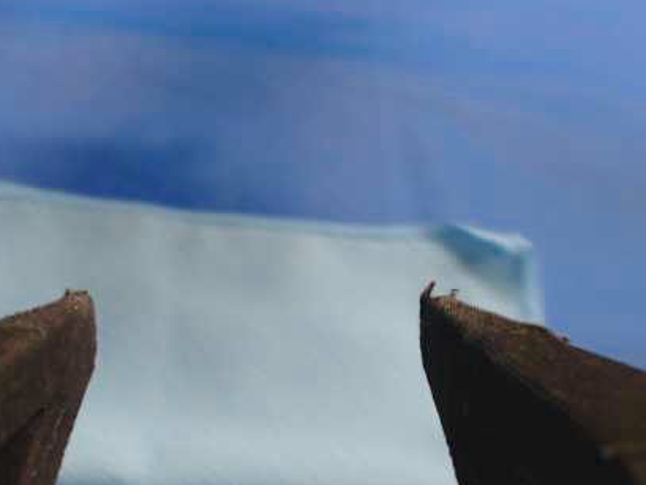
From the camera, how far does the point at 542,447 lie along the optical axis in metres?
0.112

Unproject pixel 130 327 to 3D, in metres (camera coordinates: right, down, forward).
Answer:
(-0.072, 0.032, 0.370)

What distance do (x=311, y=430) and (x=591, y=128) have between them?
26.3cm

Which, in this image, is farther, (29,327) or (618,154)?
(618,154)

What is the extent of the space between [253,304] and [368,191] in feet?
0.344

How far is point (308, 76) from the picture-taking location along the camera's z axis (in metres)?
0.531

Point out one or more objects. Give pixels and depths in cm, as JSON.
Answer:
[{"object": "light blue towel", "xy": [236, 367], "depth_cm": 36.4}]

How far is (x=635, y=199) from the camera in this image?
1.618ft

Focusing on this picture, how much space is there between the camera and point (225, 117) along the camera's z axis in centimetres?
49.8

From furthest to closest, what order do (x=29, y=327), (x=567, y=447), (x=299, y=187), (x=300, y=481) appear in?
1. (x=299, y=187)
2. (x=300, y=481)
3. (x=29, y=327)
4. (x=567, y=447)

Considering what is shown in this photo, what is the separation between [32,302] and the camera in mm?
389

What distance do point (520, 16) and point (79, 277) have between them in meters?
0.328

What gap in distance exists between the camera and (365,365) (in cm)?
37.2

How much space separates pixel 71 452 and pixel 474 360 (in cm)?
22.5

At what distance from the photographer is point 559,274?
447mm

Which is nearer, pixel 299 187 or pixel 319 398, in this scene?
pixel 319 398

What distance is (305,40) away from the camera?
1.821 ft

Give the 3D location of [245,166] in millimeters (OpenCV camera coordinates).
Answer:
(-36, -36, 471)
